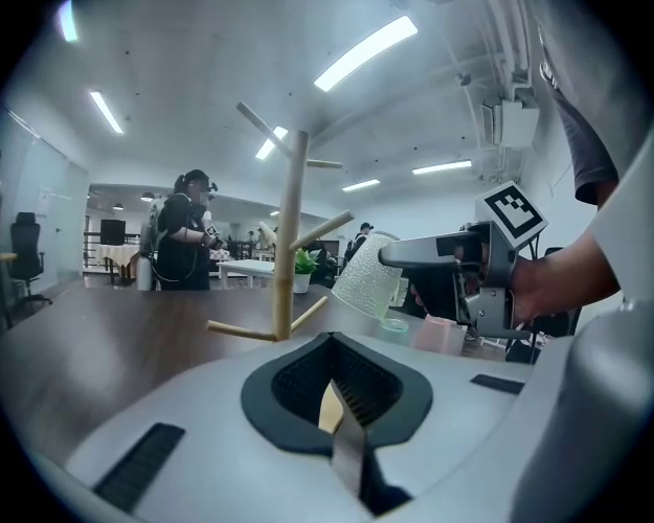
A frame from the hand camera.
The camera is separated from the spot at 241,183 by 3.74m.
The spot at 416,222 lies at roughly 4.21m from the camera.
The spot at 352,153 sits 3.49m from the camera.
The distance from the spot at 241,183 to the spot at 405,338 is 4.84m.
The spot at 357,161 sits 3.80m from the camera.
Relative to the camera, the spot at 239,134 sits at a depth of 2.81m.
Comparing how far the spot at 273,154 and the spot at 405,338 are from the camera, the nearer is the spot at 405,338.
